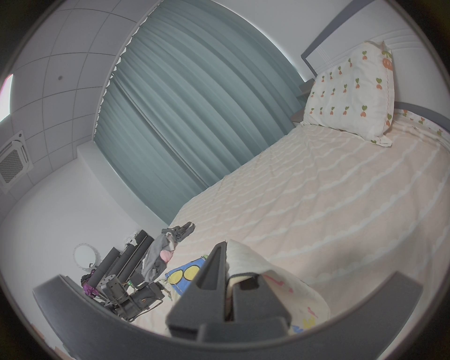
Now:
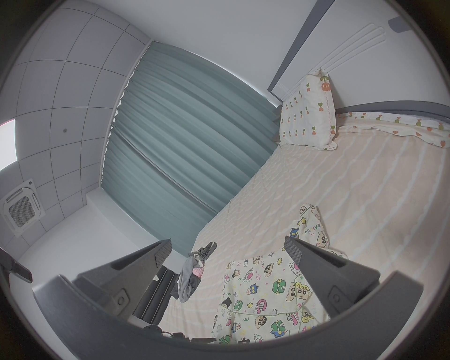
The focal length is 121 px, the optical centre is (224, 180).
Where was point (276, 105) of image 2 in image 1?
[305, 79]
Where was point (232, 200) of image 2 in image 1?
[227, 177]
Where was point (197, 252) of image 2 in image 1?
[172, 231]
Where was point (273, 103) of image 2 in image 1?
[302, 75]
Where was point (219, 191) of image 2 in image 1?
[215, 164]
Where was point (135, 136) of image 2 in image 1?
[134, 87]
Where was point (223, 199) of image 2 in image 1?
[218, 173]
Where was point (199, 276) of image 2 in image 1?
[166, 261]
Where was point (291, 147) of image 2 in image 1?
[318, 129]
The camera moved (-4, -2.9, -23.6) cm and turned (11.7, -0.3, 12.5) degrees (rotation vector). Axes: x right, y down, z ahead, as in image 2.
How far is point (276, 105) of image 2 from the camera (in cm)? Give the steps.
Same point in image 1: (305, 79)
Lens distortion: too large to triangulate
Estimated depth: about 123.4 cm
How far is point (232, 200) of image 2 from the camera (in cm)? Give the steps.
Same point in image 1: (227, 177)
Lens distortion: small
Without the rotation = (227, 177) rotated by (-11.7, 0.3, -12.5) degrees = (230, 201)
Shift in x = 230 - 232 = -2 px, too small to triangulate
Estimated depth: about 136.9 cm
